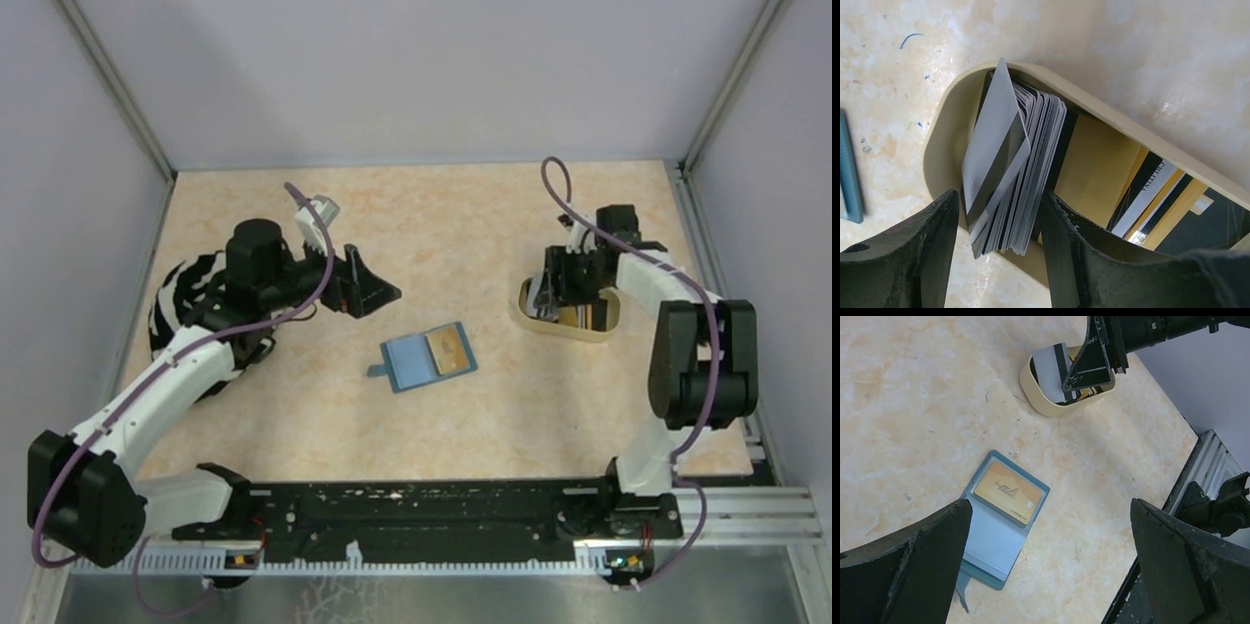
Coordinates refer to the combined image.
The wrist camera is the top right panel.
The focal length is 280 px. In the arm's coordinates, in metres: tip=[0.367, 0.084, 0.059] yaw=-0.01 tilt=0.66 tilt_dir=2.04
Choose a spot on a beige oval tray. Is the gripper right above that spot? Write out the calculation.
Beige oval tray: pixel (942, 142)
Where the gripper would land: (998, 194)
Gap right in the picture ≈ -0.038 m
Gap up in the picture ≈ 0.024 m
Picture right, in the arm's axes = (cos(yaw), sin(yaw)) = (cos(-0.01), sin(-0.01)) = (1.000, -0.010)
Picture up, in the arm's axes = (-sin(yaw), cos(yaw)) = (0.010, 1.000)
Move = gap right × picture right + gap up × picture up = -0.038 × (1.000, -0.010) + 0.024 × (0.010, 1.000) = (-0.038, 0.024) m
Goal = tip + move = (0.367, 0.084) + (-0.038, 0.024) = (0.329, 0.108) m
Distance to move = √((-0.038)² + 0.024²) = 0.045 m
Lined up (within 0.02 m)? 0.045 ≥ 0.02, so no
